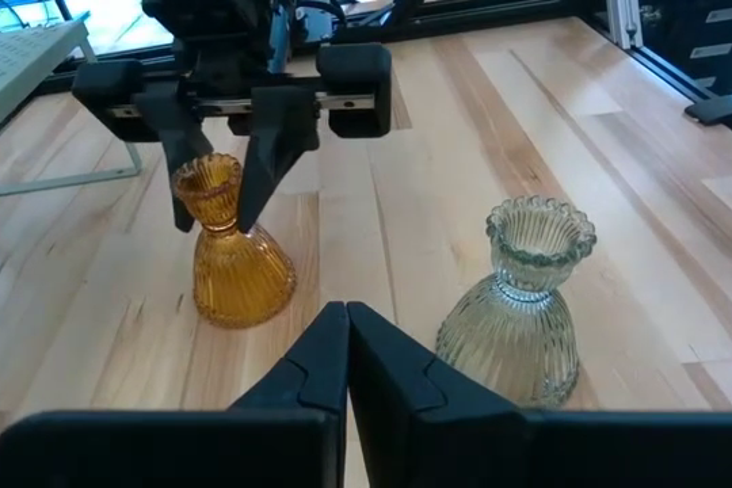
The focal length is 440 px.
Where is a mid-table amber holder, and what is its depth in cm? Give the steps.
Location: (243, 266)
Edges: (212, 154), (254, 324)
Size in the image = sqrt((254 - 212)^2 + (324 - 154)^2) = 175 px
True size: about 10.7 cm
Depth = focal length * true size / size in the image = 440 * 10.7 / 175 = 26.9 cm
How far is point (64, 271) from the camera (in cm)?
34.9
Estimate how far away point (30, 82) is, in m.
0.28
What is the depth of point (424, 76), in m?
0.50
